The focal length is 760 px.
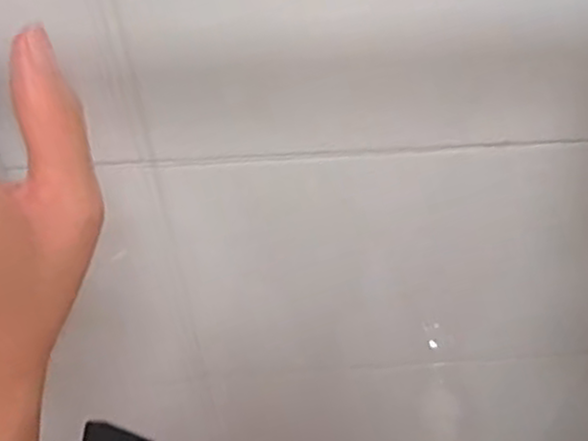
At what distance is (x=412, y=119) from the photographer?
16.23 inches

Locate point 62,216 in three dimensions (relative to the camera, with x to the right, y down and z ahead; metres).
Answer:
(-0.073, -0.001, 0.242)

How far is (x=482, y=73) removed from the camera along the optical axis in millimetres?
393

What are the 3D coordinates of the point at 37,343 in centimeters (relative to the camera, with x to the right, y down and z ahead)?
(-8.5, 4.1, 25.3)

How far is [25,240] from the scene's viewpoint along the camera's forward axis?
228 millimetres

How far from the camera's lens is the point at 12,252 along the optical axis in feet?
0.737

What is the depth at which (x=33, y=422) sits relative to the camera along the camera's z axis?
26.6 centimetres

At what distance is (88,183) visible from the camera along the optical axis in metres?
0.250

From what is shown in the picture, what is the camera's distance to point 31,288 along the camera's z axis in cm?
23.8

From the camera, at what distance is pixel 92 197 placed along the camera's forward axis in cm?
25.0

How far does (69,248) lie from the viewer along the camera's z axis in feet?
0.801
